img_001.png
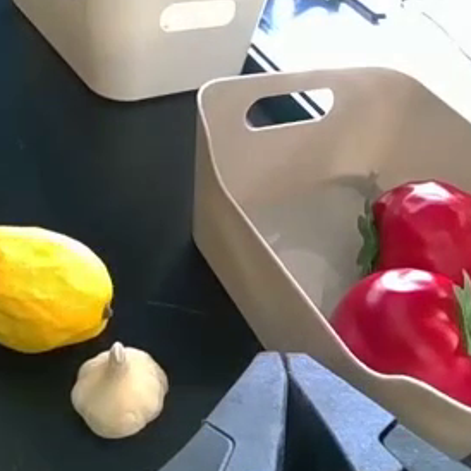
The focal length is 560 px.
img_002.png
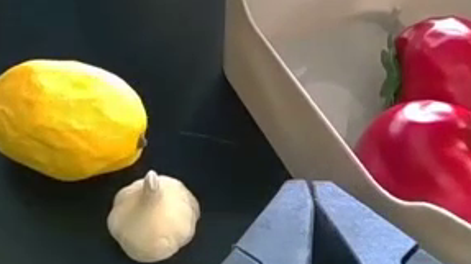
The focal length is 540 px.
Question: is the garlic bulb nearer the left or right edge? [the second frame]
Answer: Left

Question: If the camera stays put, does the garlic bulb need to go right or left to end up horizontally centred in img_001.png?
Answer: Right

